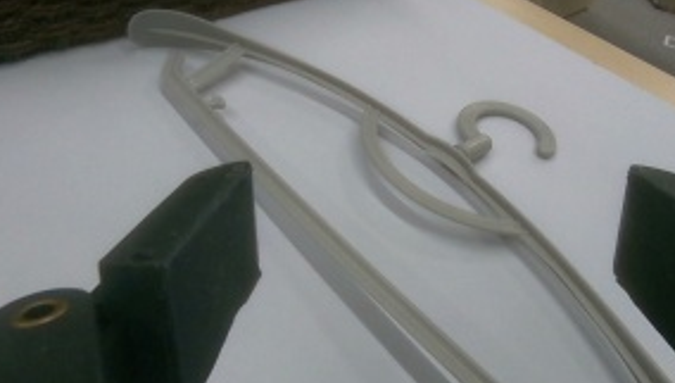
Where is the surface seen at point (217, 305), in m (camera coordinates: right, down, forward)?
(-0.018, 0.018, 0.084)

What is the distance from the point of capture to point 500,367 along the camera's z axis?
0.21 m

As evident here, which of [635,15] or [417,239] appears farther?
[635,15]

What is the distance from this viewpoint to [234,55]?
0.34 meters

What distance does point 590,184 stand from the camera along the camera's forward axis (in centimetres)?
29.7

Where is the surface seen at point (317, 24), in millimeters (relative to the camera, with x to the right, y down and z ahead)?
(-15, -131, 403)

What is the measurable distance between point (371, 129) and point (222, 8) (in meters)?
0.17

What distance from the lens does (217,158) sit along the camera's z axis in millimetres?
289

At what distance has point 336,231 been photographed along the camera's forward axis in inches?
10.09

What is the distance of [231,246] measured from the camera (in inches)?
3.52

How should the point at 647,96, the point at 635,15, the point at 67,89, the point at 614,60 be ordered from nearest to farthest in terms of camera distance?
the point at 67,89 < the point at 647,96 < the point at 614,60 < the point at 635,15

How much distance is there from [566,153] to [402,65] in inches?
5.19

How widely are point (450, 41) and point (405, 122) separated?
137mm

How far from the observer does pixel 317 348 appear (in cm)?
21.5

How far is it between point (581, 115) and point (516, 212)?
0.14 meters

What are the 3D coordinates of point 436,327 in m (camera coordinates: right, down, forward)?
(0.043, 0.058, 0.223)

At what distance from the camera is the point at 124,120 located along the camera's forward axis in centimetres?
30.4

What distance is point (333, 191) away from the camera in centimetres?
27.7

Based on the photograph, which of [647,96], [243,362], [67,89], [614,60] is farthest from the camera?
[614,60]

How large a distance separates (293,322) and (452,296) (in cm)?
7.3

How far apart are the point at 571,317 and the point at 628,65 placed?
315mm

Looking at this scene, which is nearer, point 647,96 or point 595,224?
point 595,224

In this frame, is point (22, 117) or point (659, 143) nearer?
point (22, 117)
